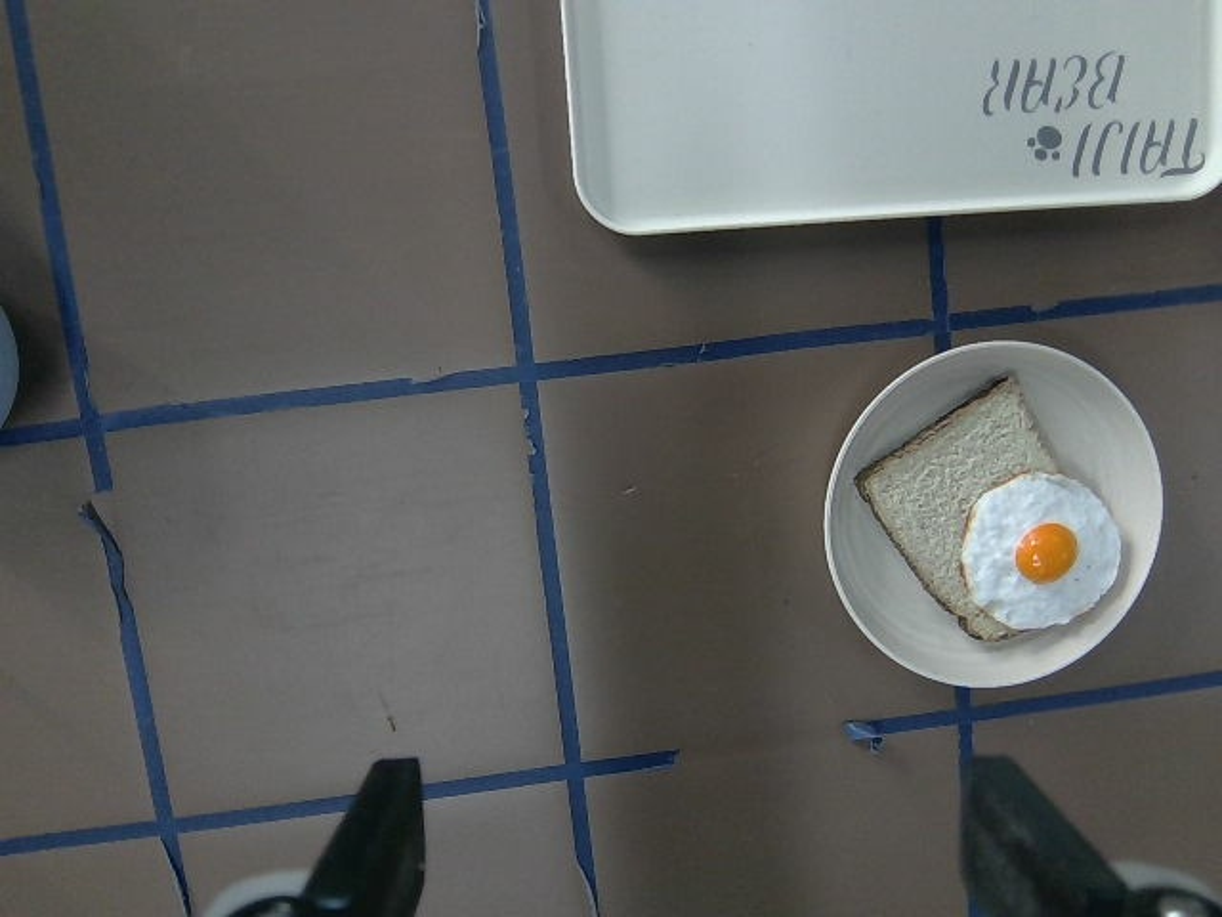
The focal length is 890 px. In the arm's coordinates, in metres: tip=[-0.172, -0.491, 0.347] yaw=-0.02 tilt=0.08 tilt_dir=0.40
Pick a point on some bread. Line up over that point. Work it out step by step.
Bread: pixel (923, 488)
Where the gripper would land: (597, 513)
Error right in the picture: about 0.184 m
Error up in the picture: about 0.011 m
Picture right, in the arm's axes = (cos(yaw), sin(yaw)) = (cos(-0.02), sin(-0.02)) = (1.000, -0.020)
Picture up, in the arm's axes = (-sin(yaw), cos(yaw)) = (0.020, 1.000)
Move = error right * picture right + error up * picture up = 0.184 * (1.000, -0.020) + 0.011 * (0.020, 1.000) = (0.184, 0.007) m
Target = tip + move = (-0.172, -0.491) + (0.184, 0.007) = (0.012, -0.484) m
Distance to move = sqrt(0.184^2 + 0.007^2) = 0.184 m
Lined up to begin with (within 0.02 m)? 0.184 >= 0.02, so no
